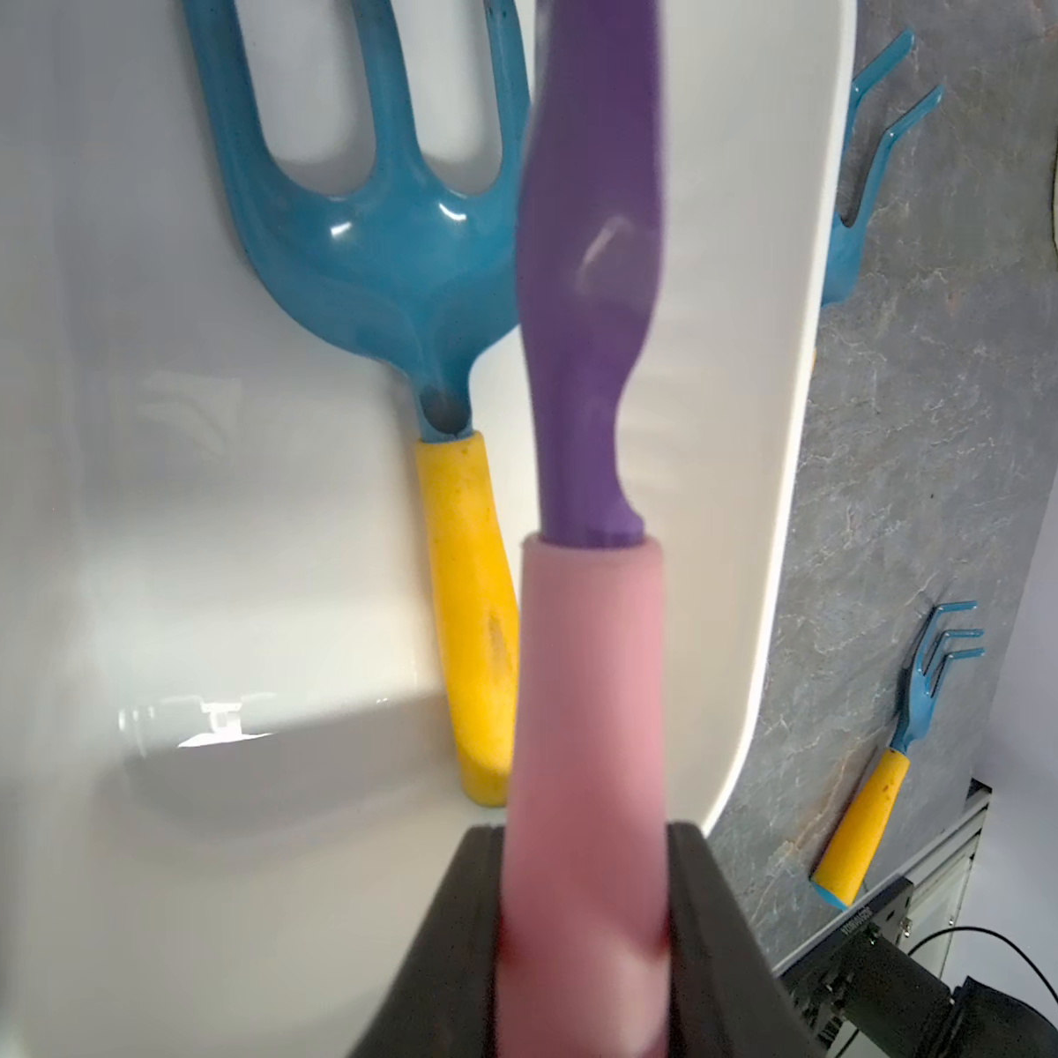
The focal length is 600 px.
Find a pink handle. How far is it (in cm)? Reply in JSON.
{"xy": [586, 953], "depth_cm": 6.4}
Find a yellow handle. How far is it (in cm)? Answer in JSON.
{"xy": [474, 604], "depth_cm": 15.3}
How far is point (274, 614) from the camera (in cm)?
14.6
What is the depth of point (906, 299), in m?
0.30
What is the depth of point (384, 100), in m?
0.13
